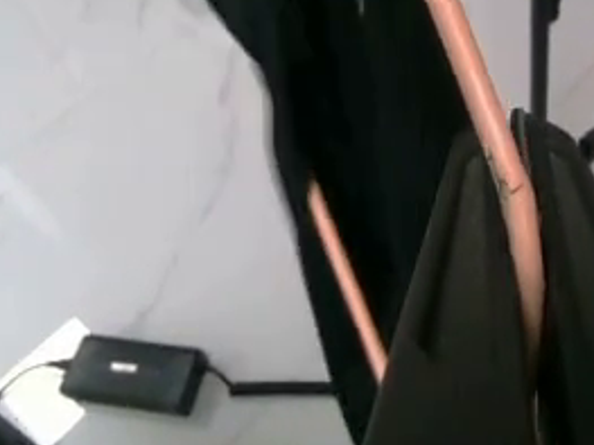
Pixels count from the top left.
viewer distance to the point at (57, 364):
127 cm
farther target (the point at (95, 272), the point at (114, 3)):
the point at (114, 3)
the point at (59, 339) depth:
129 cm
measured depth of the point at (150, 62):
157 cm
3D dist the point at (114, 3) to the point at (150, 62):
21 cm
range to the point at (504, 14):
145 cm
